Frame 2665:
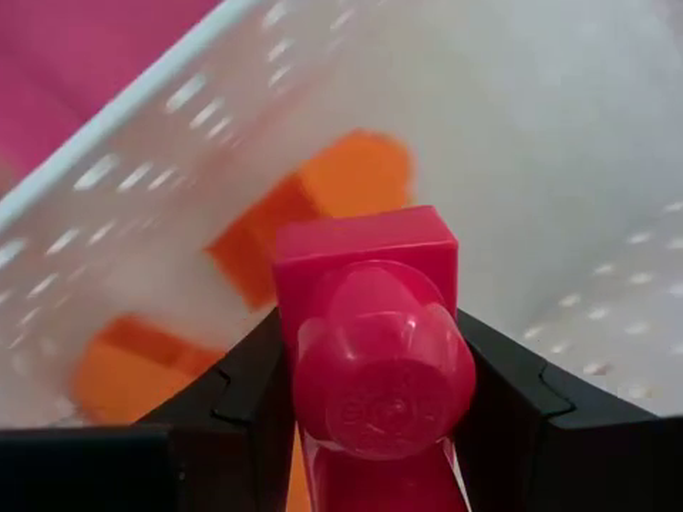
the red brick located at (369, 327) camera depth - 67 millimeters
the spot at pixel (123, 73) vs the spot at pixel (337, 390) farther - The spot at pixel (123, 73)
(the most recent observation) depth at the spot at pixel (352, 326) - 67 millimeters
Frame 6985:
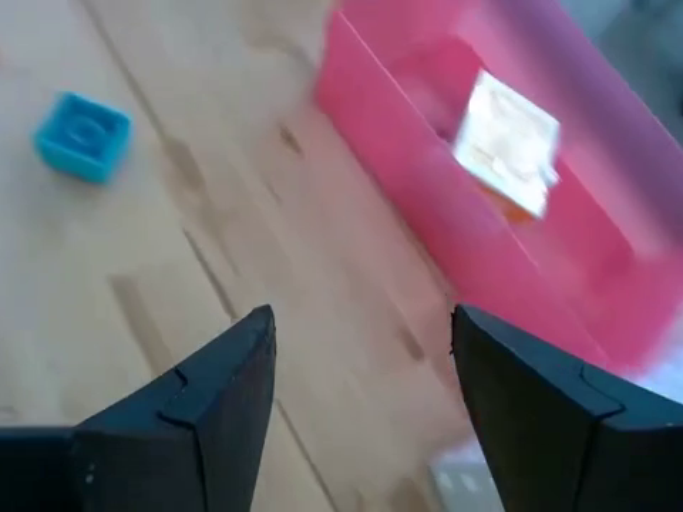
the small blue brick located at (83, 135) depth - 218 millimeters
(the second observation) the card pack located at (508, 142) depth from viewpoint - 296 millimeters
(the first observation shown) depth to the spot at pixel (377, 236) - 83 millimeters
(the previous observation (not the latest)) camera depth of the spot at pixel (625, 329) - 158 millimeters
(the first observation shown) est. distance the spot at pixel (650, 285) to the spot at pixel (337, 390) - 148 millimeters
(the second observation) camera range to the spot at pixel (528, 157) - 297 millimeters
